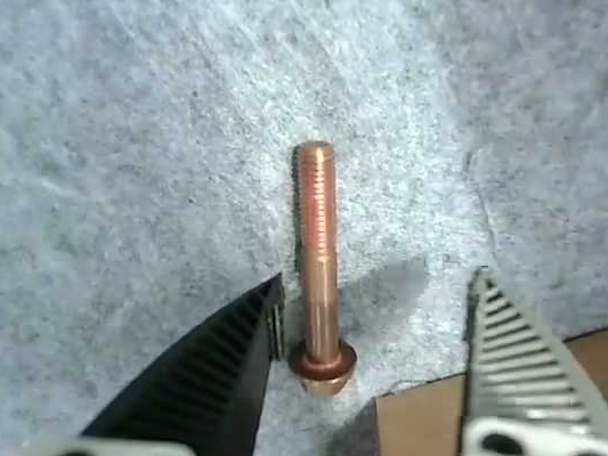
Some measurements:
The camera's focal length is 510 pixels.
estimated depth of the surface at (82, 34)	123 mm.
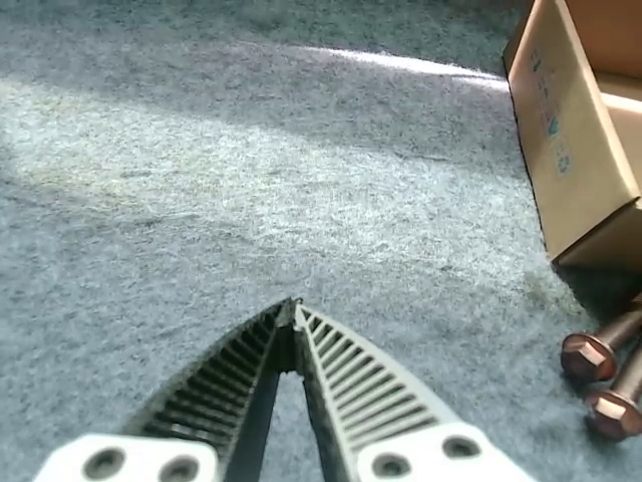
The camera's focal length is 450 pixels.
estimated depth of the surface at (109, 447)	70 mm.
